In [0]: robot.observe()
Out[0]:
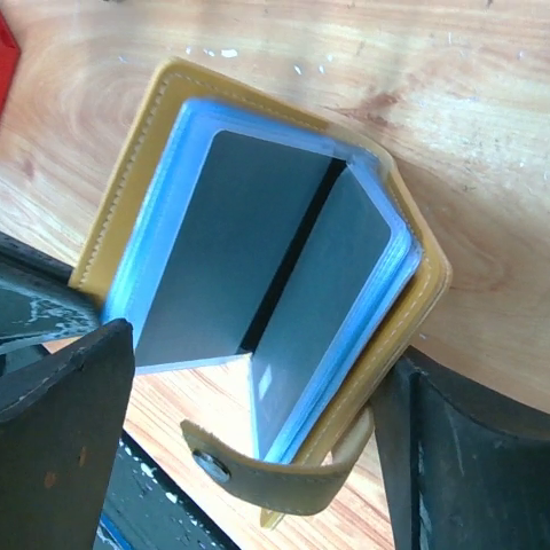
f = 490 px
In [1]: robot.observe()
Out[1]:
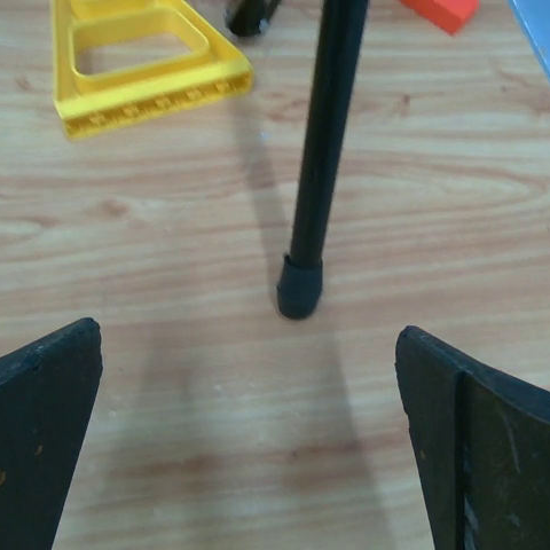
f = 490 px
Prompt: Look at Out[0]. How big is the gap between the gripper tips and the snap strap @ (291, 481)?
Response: 4.8 cm

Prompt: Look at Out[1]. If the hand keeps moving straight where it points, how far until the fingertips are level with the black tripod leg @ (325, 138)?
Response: 5.4 cm

